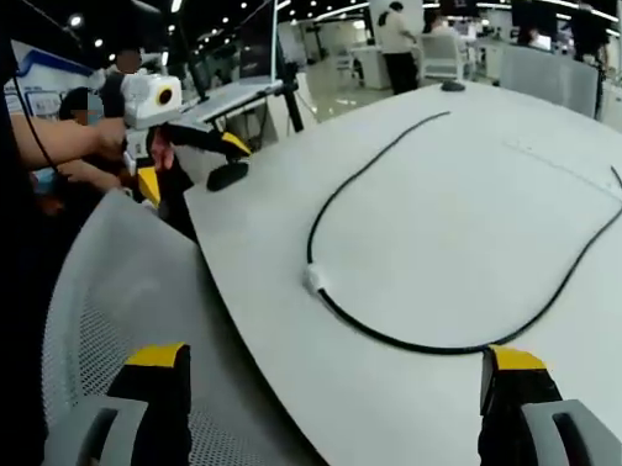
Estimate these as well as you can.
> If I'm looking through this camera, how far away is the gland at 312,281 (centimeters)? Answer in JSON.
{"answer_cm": 27.6}
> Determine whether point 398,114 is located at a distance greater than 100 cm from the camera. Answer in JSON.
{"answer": false}
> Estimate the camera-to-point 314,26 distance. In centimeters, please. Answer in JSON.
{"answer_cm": 442.1}
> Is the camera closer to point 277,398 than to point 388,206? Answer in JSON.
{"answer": true}
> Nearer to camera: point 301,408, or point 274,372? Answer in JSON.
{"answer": "point 301,408"}
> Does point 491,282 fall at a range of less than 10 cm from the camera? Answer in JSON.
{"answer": false}
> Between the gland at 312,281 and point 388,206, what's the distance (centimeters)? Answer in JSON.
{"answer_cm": 16.0}
